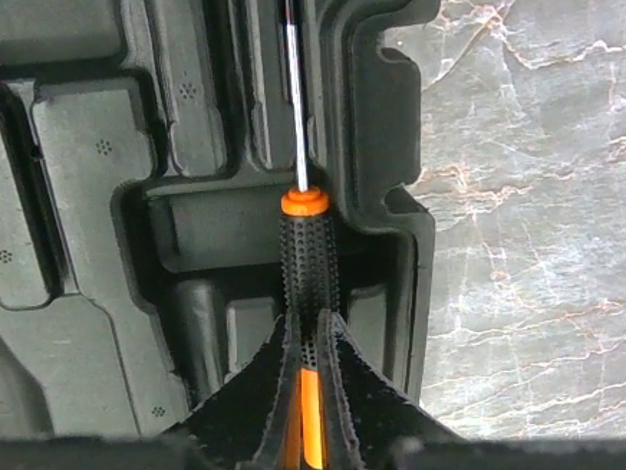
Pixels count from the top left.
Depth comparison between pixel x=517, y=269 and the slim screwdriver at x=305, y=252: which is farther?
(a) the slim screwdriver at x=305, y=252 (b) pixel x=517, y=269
(b)
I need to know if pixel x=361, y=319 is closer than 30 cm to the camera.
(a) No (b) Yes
(b)
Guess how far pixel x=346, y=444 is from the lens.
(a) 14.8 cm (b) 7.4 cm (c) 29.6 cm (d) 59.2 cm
(b)
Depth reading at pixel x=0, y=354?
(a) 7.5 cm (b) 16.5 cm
(b)
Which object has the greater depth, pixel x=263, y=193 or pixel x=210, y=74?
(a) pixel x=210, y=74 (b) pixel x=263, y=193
(b)
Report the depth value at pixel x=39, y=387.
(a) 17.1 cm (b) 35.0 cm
(a)
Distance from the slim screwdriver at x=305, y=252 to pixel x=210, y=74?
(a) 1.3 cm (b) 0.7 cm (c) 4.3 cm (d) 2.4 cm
(c)
